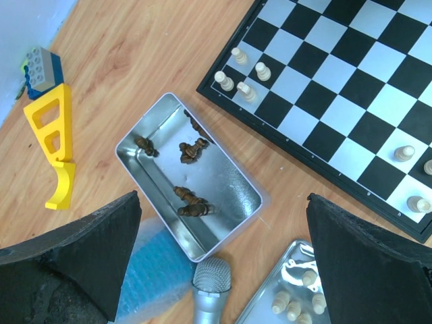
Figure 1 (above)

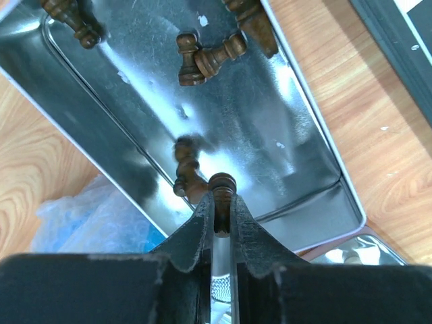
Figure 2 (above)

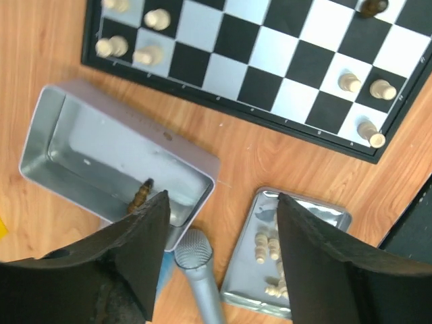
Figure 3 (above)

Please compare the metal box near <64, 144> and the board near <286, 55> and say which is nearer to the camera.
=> the board
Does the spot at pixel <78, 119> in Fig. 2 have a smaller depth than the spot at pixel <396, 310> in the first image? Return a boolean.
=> false
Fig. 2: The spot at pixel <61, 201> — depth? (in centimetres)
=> approx. 22.0 cm
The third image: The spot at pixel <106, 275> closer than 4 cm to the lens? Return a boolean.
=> false
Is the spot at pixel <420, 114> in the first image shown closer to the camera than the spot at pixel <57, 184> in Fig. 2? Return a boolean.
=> false
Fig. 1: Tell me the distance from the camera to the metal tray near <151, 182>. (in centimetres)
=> approx. 41.5 cm
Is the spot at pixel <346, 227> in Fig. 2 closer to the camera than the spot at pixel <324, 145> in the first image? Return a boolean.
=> true
